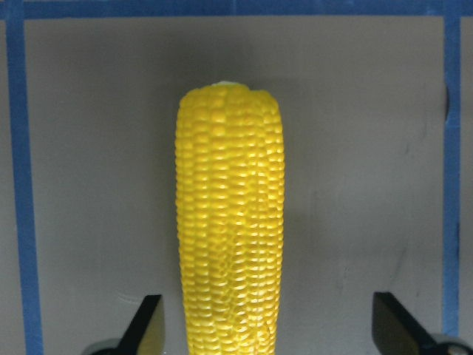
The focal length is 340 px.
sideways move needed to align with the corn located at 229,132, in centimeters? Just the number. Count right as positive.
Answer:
-1.6
